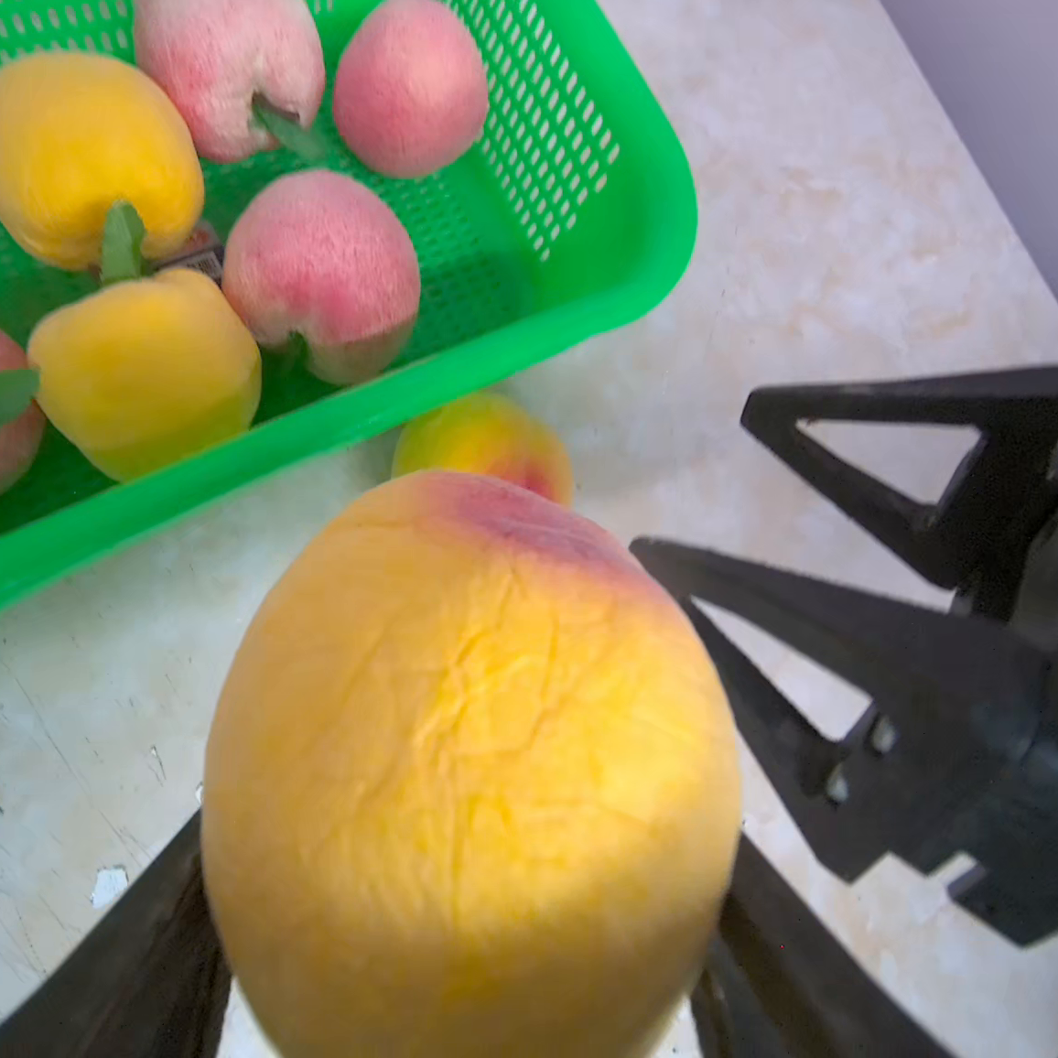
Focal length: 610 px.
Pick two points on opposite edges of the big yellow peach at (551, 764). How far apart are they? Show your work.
Actual size ≈ 6.2 cm
Endpoints: (205, 764), (738, 764)
Size in the image = 738 − 205 = 533 px
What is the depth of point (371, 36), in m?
0.27
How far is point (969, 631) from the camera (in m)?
0.11
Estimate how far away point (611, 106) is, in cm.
26.4
